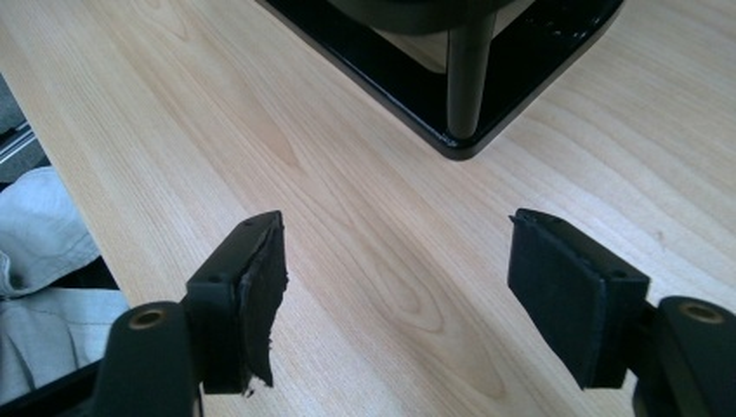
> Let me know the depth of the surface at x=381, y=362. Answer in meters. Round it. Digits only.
0.17
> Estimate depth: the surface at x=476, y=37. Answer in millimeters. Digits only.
133
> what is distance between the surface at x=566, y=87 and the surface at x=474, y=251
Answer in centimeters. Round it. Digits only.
11
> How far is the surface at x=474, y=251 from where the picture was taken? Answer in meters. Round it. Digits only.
0.18
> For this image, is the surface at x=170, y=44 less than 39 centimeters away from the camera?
Yep
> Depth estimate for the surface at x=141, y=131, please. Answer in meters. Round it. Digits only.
0.25
